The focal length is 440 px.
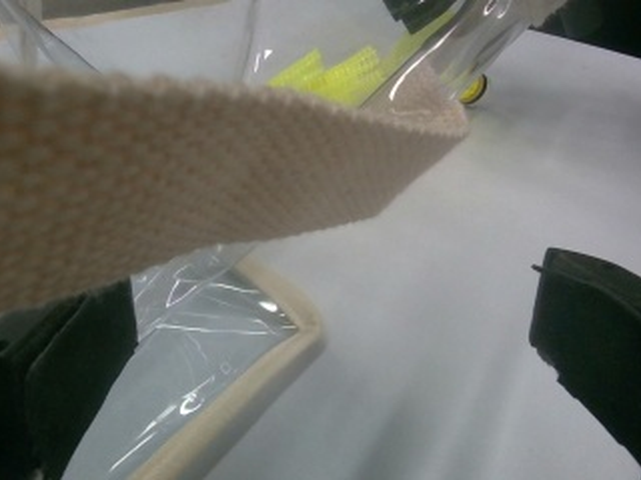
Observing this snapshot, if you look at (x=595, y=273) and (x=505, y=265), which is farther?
(x=505, y=265)

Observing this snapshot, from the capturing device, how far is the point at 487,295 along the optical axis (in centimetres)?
20.7

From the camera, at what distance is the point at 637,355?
7.1 cm

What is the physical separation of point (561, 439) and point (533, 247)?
0.106m

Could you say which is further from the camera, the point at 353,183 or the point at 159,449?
the point at 159,449

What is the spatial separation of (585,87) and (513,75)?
67 mm

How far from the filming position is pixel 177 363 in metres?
0.152

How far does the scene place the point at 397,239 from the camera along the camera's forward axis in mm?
226

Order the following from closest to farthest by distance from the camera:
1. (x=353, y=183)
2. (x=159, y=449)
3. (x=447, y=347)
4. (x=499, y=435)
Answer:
(x=353, y=183) → (x=159, y=449) → (x=499, y=435) → (x=447, y=347)

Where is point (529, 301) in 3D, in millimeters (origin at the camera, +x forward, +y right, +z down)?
(209, 97, 28)

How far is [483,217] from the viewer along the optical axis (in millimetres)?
251

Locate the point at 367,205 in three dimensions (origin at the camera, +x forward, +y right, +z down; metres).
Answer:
(0.085, 0.009, -0.007)

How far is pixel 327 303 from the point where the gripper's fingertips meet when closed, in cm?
7.7

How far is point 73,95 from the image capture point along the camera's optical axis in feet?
0.080

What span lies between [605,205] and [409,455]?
0.217 m

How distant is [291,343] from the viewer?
16.0 centimetres

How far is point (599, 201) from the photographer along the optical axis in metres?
0.281

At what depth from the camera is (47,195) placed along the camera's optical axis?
31 millimetres

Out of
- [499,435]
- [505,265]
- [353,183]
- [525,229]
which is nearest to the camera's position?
[353,183]

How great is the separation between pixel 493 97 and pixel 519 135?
0.196 ft

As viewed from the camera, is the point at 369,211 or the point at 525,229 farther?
the point at 525,229

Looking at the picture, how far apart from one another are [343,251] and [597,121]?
282 millimetres

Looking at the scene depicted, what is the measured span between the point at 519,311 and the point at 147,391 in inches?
6.34

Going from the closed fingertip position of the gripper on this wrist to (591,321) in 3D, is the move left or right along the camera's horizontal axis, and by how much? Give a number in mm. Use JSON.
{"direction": "right", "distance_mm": 45}

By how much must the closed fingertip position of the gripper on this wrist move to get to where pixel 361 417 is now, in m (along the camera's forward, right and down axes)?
(0.039, 0.013, 0.054)

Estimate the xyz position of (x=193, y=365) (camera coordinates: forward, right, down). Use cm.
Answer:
(15.3, -4.6, 4.5)

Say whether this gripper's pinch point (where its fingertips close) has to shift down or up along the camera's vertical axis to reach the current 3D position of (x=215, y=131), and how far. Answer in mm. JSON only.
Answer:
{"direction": "up", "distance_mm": 17}
